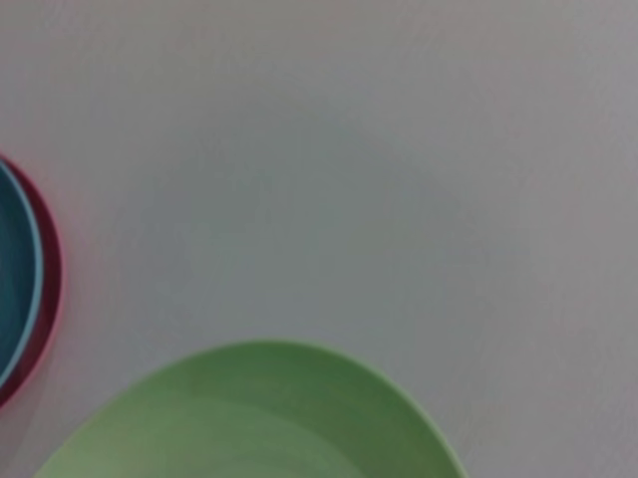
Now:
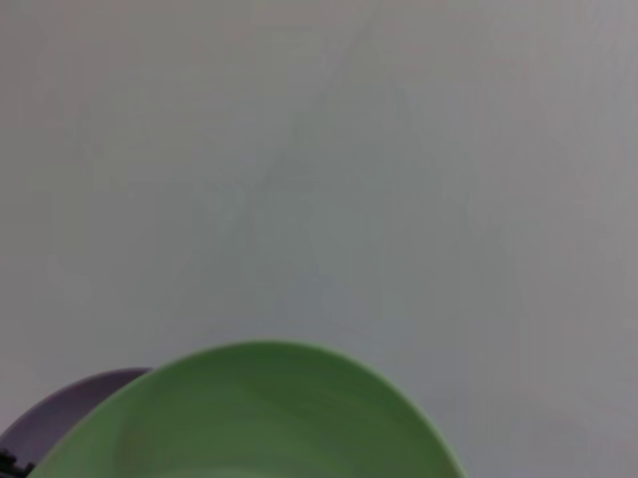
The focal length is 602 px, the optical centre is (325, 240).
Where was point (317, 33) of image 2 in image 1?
out of view
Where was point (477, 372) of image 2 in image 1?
[281, 73]
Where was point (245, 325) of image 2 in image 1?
out of view
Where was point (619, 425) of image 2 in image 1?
[452, 157]
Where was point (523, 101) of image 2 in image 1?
out of view
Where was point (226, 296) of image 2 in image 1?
out of view
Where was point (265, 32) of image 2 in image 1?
out of view
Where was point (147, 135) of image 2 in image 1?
out of view
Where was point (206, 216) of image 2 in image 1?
out of view
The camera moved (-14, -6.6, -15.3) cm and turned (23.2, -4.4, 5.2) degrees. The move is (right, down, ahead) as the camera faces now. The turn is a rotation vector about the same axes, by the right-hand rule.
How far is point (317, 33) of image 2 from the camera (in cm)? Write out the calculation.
In image 1: out of view, so can't triangulate
Estimated depth ≈ 73.1 cm
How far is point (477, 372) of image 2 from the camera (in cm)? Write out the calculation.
In image 1: (281, 73)
Lens distortion: small
With the camera's turn undone = (281, 73) rotated by (-23.2, 4.4, -5.2) degrees = (325, 324)
Shift in x = 325 - 477 = -152 px
Pixels from centre = 325 - 325 = 0 px
Depth = (focal length · move right - pixels from centre · move ahead) / shift = (602 · (-14) - 0 · (-15.3)) / (-152) = (-8428 - 0) / (-152) = -8428 / (-152) = 55.4 cm
